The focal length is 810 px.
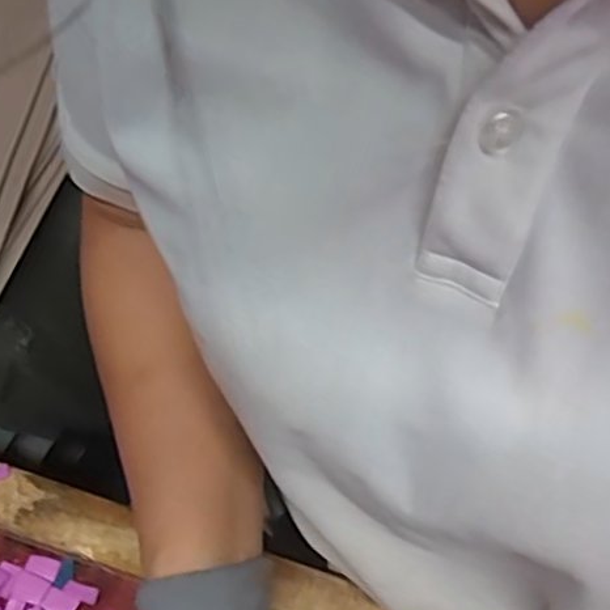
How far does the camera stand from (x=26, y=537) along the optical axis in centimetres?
41.4

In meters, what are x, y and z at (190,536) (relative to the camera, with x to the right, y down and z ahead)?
(-0.048, 0.097, 0.328)

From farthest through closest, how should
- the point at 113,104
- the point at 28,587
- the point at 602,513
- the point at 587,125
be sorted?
the point at 28,587
the point at 113,104
the point at 602,513
the point at 587,125

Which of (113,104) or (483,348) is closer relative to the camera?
(483,348)

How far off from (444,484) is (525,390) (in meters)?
0.044

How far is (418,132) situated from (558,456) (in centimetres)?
9.8

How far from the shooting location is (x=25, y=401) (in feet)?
2.297

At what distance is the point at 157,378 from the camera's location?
1.189 ft

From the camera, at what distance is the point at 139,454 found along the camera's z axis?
354mm

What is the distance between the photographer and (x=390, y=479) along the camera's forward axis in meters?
0.262

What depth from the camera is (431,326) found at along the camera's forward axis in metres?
0.241

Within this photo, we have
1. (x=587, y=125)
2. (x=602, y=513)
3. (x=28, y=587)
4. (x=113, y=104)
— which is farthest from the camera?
(x=28, y=587)

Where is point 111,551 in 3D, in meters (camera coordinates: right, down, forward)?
(-0.099, 0.127, 0.402)

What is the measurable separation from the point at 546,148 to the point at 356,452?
113 millimetres

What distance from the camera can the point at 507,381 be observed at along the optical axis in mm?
233

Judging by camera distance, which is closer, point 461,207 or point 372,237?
point 461,207

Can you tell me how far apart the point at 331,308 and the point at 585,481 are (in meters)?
0.090

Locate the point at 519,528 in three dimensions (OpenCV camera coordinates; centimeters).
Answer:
(6.6, 6.9, 24.2)

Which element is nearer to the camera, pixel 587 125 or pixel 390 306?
pixel 587 125

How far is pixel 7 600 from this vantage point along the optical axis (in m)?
0.402

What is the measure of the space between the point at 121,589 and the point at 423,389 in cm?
24.5

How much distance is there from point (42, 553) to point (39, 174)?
331 millimetres

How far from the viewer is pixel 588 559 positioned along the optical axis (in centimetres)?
23.1
